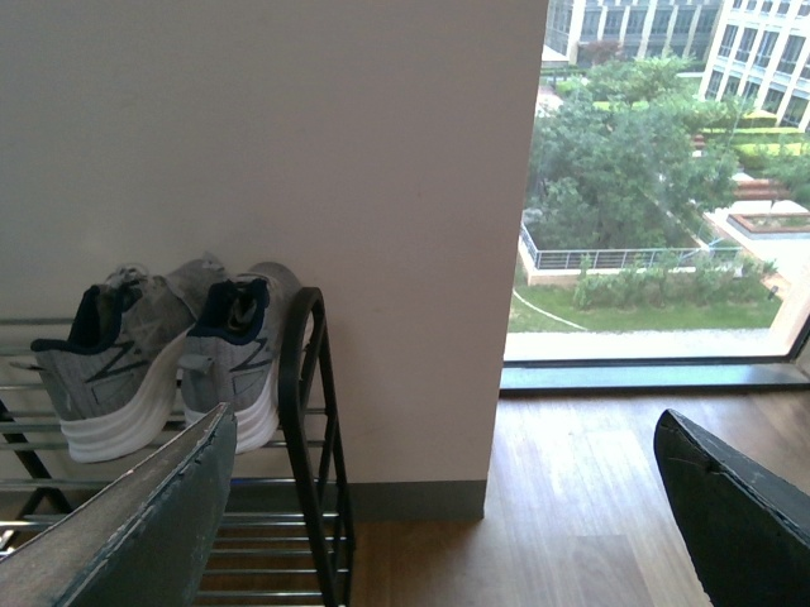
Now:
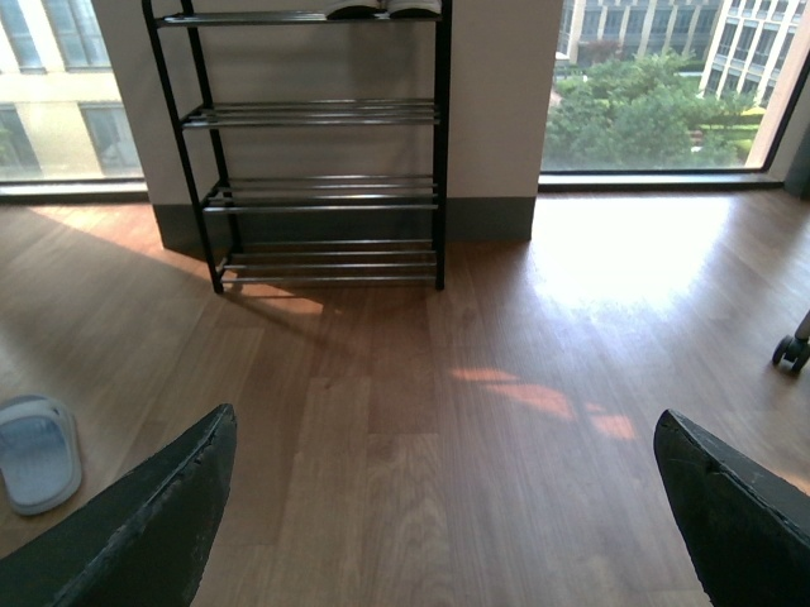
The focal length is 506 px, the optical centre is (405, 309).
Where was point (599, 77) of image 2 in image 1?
[598, 79]
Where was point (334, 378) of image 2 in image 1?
hidden
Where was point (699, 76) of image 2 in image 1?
[699, 77]
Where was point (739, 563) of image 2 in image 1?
on the gripper
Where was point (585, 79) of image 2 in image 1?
[584, 81]
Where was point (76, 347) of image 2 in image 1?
hidden
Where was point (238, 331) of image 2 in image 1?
hidden
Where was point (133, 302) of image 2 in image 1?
hidden
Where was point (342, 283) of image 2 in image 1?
hidden
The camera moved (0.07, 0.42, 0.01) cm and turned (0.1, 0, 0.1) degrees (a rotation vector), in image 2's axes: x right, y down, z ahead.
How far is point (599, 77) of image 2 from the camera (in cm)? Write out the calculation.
Same point in image 1: (598, 79)
Lens distortion: small
With the camera's turn undone = (598, 79) rotated by (-0.1, 0, -0.1) degrees = (597, 80)
Disparity in y = 80 - 77 = 3 px, too small to triangulate
Depth ≈ 152.1 cm
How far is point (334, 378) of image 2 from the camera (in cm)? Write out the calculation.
Same point in image 1: hidden, so can't triangulate
Depth ≈ 86.0 cm
